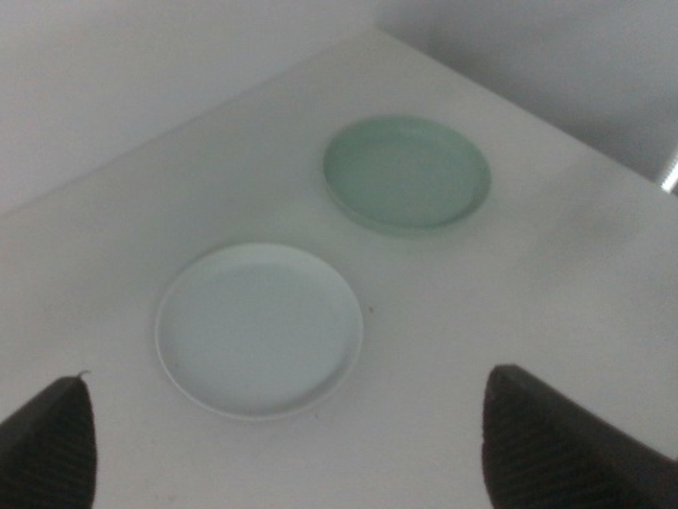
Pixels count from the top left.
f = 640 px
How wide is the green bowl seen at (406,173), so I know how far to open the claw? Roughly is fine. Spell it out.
seven inches
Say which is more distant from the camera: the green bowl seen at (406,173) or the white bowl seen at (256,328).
the green bowl
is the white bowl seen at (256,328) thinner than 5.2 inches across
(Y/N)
N
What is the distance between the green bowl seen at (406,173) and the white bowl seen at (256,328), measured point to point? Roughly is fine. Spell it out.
eleven inches
